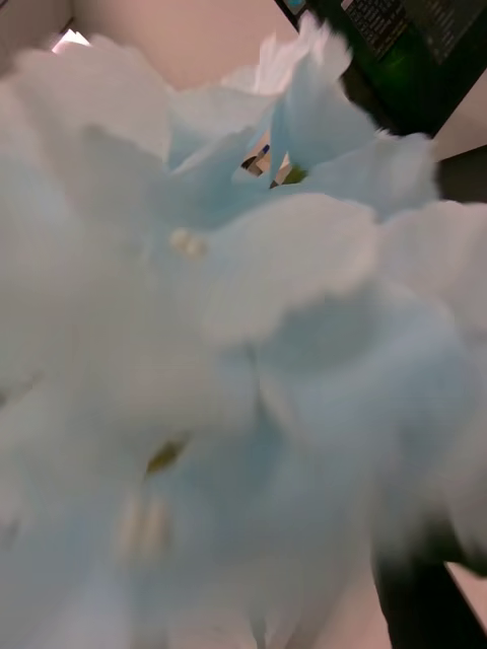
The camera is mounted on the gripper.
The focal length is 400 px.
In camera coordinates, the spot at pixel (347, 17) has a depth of 0.816 m.
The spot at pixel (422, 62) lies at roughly 0.875 m from the camera.
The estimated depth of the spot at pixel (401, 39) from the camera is 0.853 m.
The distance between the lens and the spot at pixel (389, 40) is 0.847 m.
